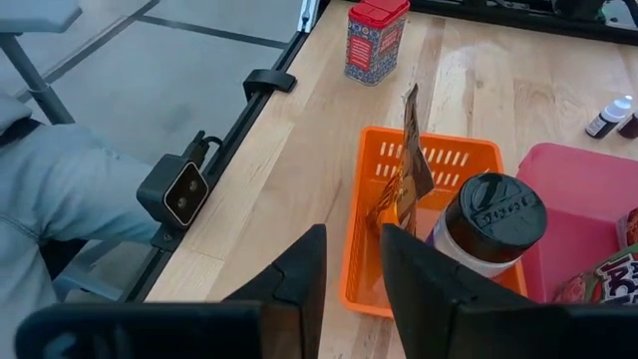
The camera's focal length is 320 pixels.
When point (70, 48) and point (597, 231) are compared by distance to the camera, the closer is point (597, 231).
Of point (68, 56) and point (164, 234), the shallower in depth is point (164, 234).
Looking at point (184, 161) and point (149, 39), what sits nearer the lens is point (184, 161).
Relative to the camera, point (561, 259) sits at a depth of twenty-seven centimetres.
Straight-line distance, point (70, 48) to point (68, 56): nine centimetres.
